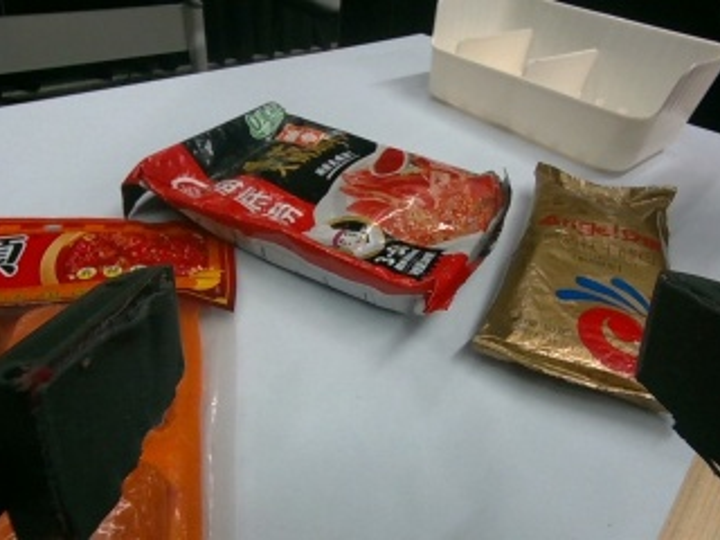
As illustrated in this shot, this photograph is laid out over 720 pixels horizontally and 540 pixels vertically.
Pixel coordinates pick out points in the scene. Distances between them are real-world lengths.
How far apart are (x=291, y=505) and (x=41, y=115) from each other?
37.3 centimetres

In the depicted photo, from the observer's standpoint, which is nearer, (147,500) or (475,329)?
(147,500)

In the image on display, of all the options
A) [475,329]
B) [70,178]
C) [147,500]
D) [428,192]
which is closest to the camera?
[147,500]

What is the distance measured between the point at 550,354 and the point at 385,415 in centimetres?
7.6

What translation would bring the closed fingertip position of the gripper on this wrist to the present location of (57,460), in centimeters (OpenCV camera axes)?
(-4.5, 1.4, -5.8)

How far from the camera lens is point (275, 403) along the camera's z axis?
0.200m

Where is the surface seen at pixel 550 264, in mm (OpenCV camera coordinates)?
(98, -3, 250)

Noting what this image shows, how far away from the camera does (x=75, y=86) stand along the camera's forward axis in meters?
1.877

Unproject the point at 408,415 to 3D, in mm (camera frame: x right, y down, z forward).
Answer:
(20, 60, 202)

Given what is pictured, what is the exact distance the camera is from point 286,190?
27.9cm

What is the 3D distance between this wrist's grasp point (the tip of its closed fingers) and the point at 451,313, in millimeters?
144

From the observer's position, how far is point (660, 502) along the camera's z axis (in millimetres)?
182

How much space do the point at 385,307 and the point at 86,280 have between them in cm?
14.3

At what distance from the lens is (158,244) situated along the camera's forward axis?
263mm

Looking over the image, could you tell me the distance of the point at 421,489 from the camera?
6.97 inches

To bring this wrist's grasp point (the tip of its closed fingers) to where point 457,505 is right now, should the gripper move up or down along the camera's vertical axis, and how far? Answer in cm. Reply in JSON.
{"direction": "down", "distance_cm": 7.7}

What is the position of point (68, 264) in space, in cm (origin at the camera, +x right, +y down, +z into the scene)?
(-14.3, -0.3, 24.0)

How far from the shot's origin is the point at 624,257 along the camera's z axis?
10.09 inches

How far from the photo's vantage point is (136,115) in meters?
0.399

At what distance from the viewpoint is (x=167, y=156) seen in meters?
0.287

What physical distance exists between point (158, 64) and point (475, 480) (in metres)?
2.255

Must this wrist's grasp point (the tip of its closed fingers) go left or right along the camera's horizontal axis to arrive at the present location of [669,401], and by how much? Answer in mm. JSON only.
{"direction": "right", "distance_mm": 42}

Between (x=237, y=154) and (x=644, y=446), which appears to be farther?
(x=237, y=154)

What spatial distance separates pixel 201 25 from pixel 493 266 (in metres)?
1.795

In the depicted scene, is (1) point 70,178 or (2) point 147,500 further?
(1) point 70,178

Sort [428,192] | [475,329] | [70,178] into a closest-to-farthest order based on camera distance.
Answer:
[475,329] < [428,192] < [70,178]

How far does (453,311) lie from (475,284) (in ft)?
0.092
